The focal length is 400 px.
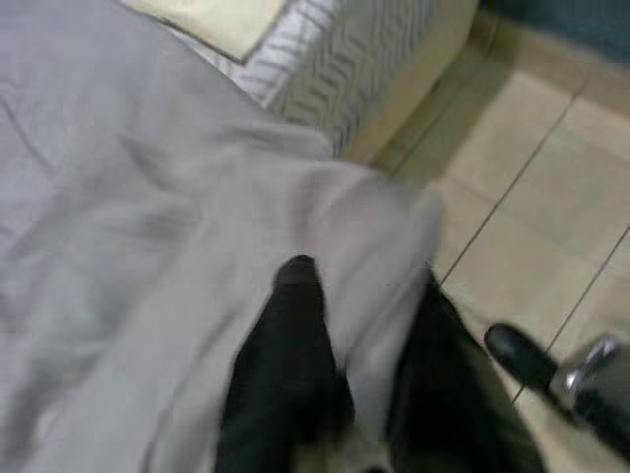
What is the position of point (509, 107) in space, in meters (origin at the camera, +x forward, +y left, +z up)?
(0.808, -0.397, 0.266)

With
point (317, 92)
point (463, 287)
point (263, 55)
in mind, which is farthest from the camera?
point (463, 287)

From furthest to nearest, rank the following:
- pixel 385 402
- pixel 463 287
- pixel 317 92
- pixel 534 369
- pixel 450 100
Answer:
pixel 450 100 > pixel 463 287 > pixel 534 369 > pixel 317 92 > pixel 385 402

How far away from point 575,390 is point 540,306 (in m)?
0.186

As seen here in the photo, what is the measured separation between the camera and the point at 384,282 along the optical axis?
0.063 metres

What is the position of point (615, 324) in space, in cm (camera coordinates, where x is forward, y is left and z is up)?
(63.6, -48.8, -14.4)

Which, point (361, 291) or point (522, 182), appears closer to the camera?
point (361, 291)

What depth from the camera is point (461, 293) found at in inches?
27.18

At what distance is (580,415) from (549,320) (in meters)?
0.189

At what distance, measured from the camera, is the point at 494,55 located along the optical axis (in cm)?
84.9

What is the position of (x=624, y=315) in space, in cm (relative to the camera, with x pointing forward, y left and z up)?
(63.7, -50.3, -13.0)

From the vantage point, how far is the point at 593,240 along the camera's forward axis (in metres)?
0.675

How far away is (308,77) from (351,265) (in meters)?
0.337

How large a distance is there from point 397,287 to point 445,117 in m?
0.842

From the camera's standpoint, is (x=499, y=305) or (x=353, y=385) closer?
(x=353, y=385)

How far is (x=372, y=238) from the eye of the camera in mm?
71

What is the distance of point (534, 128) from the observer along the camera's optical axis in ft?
2.553

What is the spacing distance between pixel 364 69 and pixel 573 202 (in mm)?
500

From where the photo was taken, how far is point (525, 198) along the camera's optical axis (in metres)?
0.722

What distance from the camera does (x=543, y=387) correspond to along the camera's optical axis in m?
0.583

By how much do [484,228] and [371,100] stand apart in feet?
1.189

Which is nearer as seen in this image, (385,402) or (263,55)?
(385,402)

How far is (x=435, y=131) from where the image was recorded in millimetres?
814
